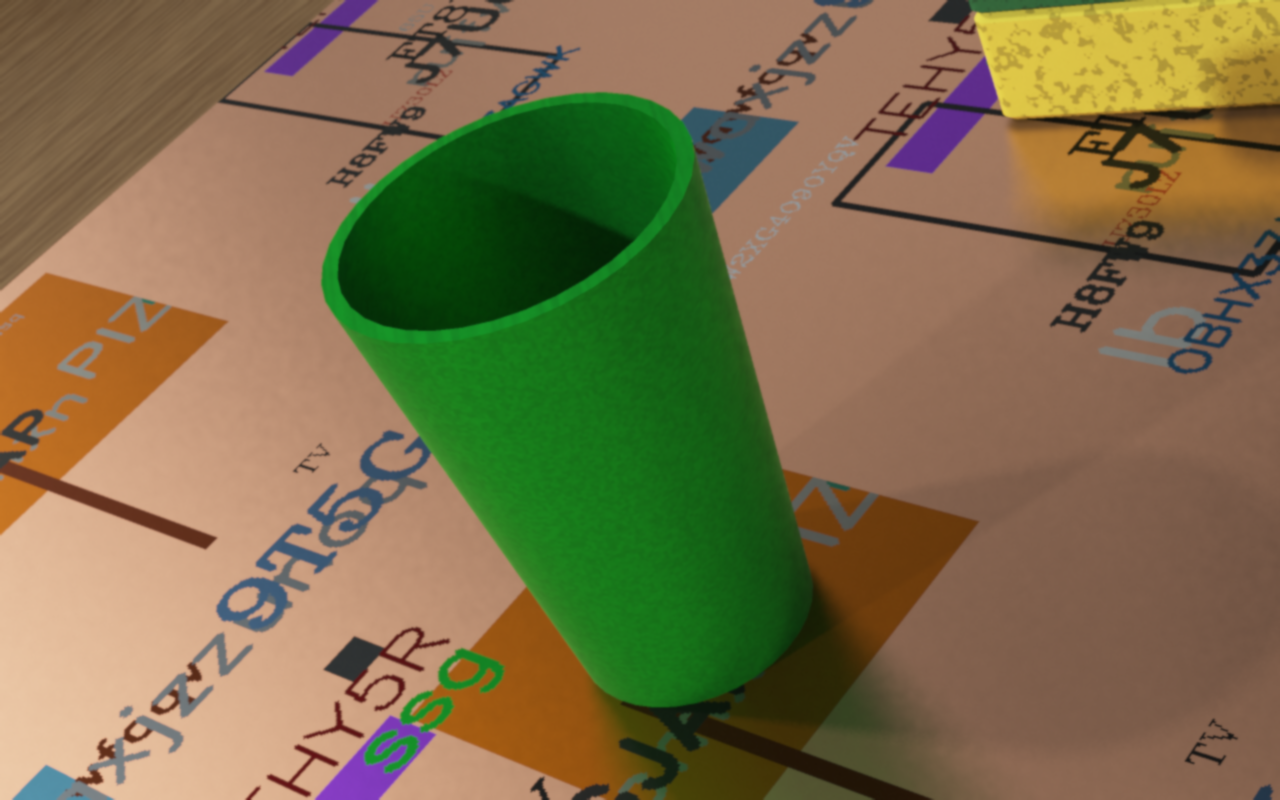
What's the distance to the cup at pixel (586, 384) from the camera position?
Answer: 14.8 in
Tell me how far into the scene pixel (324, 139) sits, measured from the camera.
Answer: 25.5 in
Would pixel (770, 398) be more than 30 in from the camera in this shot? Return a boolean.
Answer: False
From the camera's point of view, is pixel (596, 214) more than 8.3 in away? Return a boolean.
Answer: True
